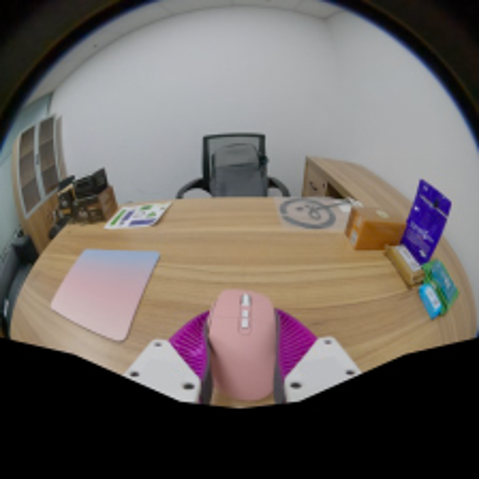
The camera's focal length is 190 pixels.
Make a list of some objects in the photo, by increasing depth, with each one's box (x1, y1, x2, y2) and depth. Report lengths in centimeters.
- pink blue mouse pad: [51, 250, 160, 342], 27.8 cm
- small brown box: [344, 207, 406, 250], 32.0 cm
- brown cardboard box: [73, 186, 118, 222], 47.3 cm
- white printed paper: [105, 201, 171, 229], 51.3 cm
- gray backpack: [210, 143, 269, 197], 105.3 cm
- black office chair: [177, 133, 291, 199], 105.7 cm

